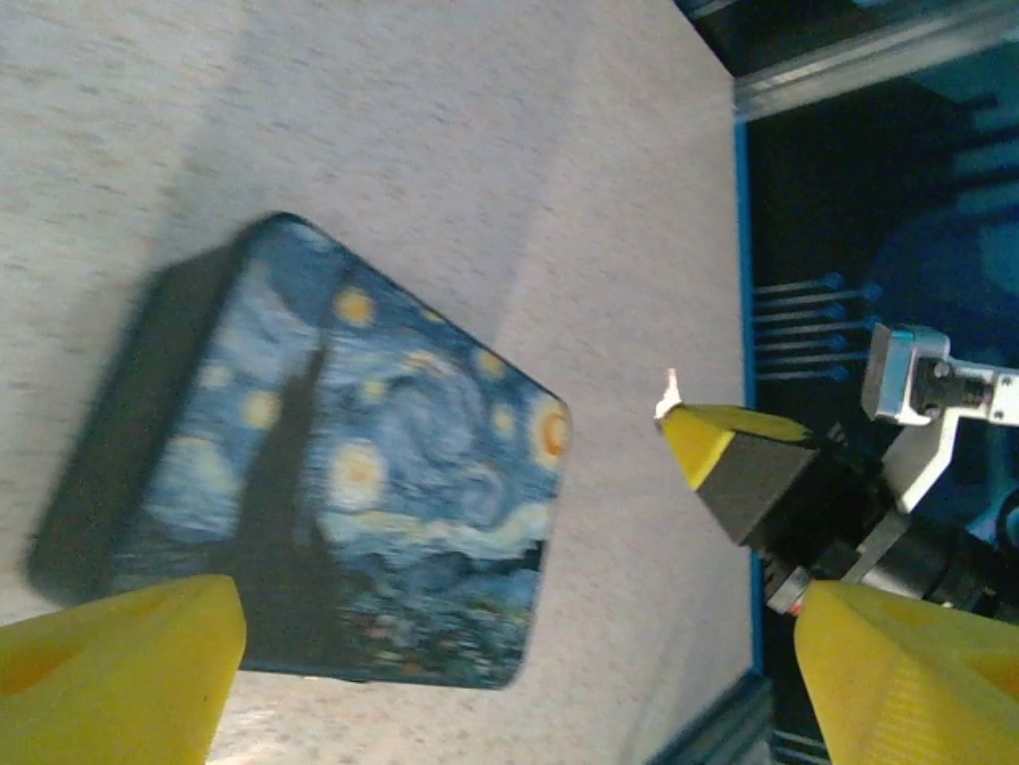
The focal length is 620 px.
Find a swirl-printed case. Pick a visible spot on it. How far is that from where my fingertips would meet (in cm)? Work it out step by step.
Where the fingertips would meet: at (517, 609), depth ≈ 9.3 cm
Swirl-printed case: at (341, 455), depth ≈ 19.7 cm
Forward = object depth - fingertip depth = 19.7 - 9.3 = 10.4 cm
Right of the fingertips ≈ -5.5 cm
Down from the fingertips ≈ -1.1 cm
Total distance = √(forward² + right² + down²) = √(10.4² + (-5.5)² + (-1.1)²) = 11.8 cm
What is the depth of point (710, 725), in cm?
59.3
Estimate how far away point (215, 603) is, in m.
0.086
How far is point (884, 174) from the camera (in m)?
0.709
